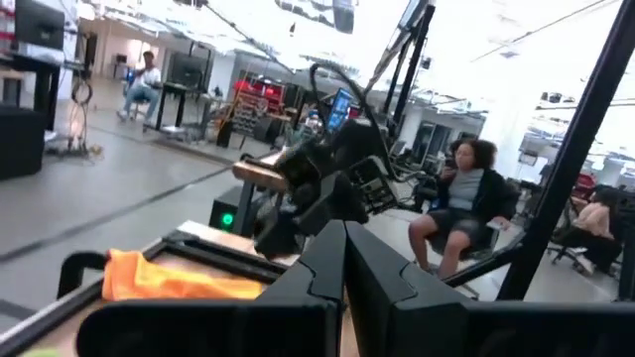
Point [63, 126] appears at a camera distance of 356 cm.
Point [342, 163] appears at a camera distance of 39 cm.
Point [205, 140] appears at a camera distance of 531 cm.
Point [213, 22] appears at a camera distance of 484 cm.
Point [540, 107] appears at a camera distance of 445 cm.
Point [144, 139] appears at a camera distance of 482 cm.
